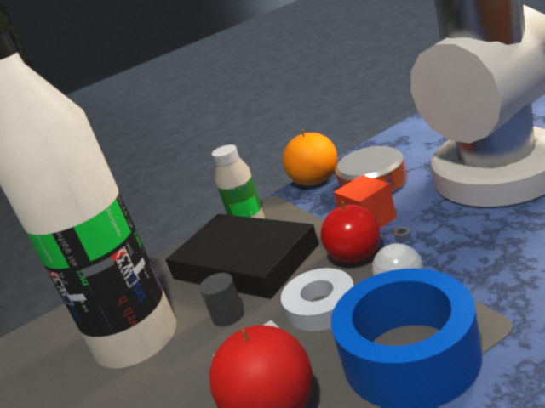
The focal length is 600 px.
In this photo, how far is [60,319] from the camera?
0.681m

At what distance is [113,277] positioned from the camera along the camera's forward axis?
1.754ft

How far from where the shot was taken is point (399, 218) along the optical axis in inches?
26.47

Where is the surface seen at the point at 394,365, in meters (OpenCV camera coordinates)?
(0.085, 0.113, 0.420)

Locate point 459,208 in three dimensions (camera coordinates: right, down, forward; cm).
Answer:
(20.4, 0.5, 65.7)

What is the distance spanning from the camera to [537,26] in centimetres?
60.8

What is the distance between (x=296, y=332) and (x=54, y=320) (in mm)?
301

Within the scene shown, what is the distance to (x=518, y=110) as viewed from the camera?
615 millimetres

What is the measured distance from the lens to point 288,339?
0.449 meters

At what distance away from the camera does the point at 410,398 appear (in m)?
0.433

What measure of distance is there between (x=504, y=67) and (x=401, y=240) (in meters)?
0.198

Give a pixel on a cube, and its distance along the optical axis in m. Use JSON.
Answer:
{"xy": [369, 197], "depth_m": 0.645}

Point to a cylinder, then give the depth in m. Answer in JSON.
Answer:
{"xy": [221, 299], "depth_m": 0.572}

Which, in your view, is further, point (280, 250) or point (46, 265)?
point (280, 250)

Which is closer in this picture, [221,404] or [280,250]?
[221,404]

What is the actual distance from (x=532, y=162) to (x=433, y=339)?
0.293 meters

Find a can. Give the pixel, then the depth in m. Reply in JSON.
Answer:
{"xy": [373, 167], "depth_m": 0.723}

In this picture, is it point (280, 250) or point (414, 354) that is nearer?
point (414, 354)

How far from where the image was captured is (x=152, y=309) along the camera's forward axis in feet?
1.872

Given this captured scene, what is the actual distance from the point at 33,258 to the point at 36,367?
184.1 centimetres
